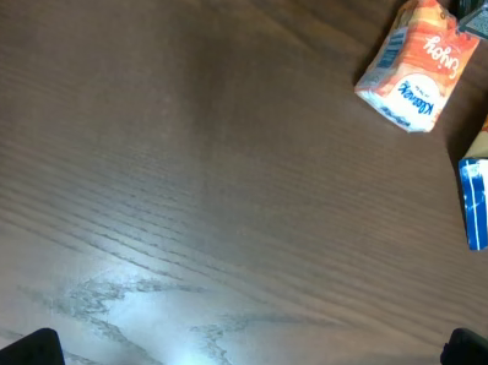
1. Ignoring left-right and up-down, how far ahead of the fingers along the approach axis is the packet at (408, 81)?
about 18.4 cm
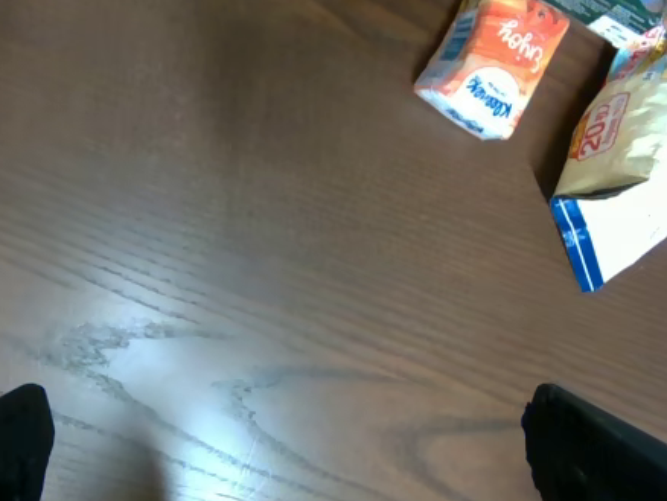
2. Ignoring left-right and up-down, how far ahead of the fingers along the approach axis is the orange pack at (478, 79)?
about 18.6 cm
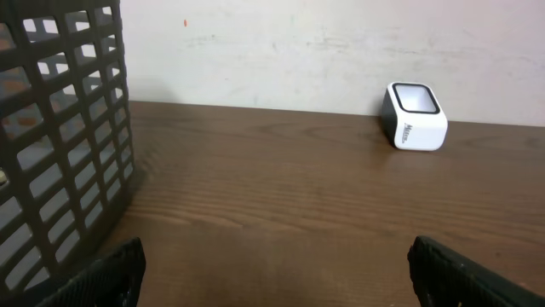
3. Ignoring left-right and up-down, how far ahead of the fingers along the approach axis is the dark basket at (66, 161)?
about 11.6 cm
